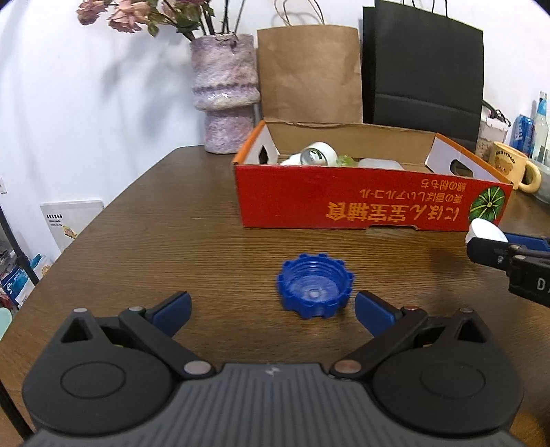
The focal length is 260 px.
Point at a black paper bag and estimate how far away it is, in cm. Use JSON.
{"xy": [422, 59], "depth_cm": 34.0}
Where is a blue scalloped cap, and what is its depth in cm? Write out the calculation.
Position in the image: (316, 283)
Opposite edges: (278, 285), (351, 287)
Size in pixels = √((351 - 278)² + (287 - 285)²) = 73 px
Real size ≈ 5.1 cm
Depth = focal length × real size / size in pixels = 260 × 5.1 / 73 = 18.2 cm
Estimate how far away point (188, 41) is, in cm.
45.2
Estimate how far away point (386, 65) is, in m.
0.362
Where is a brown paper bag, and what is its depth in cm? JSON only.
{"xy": [308, 65], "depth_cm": 42.2}
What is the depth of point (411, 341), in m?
0.075
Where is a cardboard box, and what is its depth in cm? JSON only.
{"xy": [426, 196], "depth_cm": 22.6}
